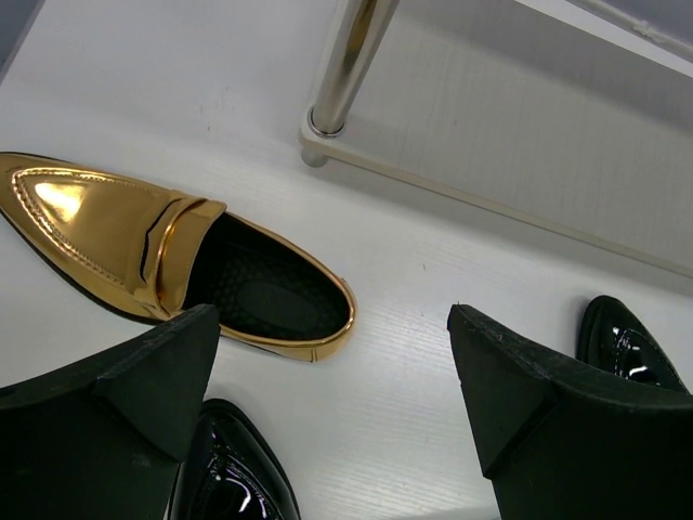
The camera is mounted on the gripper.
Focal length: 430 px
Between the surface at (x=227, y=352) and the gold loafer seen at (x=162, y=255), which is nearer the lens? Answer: the gold loafer seen at (x=162, y=255)
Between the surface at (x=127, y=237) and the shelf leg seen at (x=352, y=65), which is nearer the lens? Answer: the shelf leg seen at (x=352, y=65)
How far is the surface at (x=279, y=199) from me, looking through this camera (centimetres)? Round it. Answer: 37 centimetres
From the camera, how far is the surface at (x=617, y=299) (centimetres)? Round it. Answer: 43 centimetres
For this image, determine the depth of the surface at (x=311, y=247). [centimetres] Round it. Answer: 37 centimetres
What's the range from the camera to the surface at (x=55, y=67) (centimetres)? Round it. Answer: 35 centimetres
